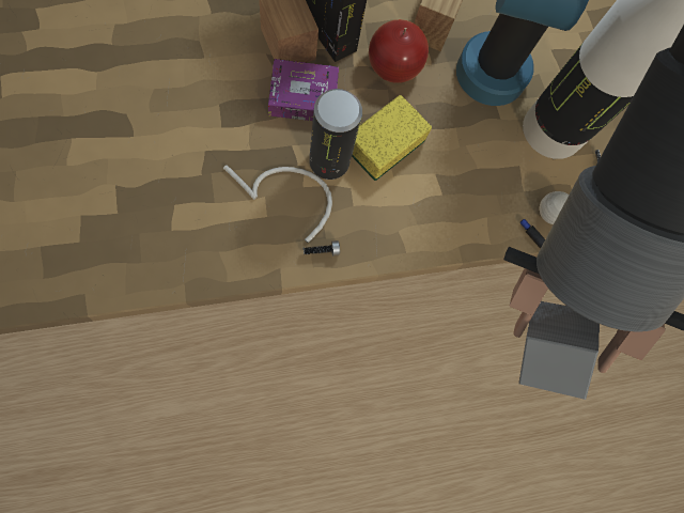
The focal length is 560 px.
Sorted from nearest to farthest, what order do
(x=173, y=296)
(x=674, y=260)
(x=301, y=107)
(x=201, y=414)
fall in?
1. (x=674, y=260)
2. (x=173, y=296)
3. (x=301, y=107)
4. (x=201, y=414)

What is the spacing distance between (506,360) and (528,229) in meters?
0.827

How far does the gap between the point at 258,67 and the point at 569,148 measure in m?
0.430

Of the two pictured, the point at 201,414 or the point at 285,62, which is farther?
the point at 201,414

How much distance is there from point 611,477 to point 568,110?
3.669 ft

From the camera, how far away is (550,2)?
23.64 inches

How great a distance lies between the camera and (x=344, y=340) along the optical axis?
1.434 metres

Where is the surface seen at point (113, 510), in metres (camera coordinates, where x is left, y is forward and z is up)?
(0.524, 1.275, -0.583)

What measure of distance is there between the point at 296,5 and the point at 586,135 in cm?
40.4

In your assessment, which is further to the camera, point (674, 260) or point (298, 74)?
point (298, 74)

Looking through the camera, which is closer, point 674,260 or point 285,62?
point 674,260

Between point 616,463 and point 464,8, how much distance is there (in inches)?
47.02

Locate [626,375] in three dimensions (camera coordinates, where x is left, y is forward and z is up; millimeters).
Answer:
(-761, 1483, -318)

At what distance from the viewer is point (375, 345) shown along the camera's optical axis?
1.438 metres

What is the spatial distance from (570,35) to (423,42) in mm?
260

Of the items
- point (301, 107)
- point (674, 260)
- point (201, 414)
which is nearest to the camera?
point (674, 260)

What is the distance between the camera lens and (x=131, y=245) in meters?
0.673

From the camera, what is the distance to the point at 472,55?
29.73 inches

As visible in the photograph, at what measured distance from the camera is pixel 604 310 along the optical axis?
11.62 inches

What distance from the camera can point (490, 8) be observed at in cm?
82.3

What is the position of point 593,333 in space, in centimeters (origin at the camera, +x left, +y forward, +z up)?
(-15.7, 34.5, -4.8)

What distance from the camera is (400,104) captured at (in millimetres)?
719

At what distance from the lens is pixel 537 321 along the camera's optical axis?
358 mm
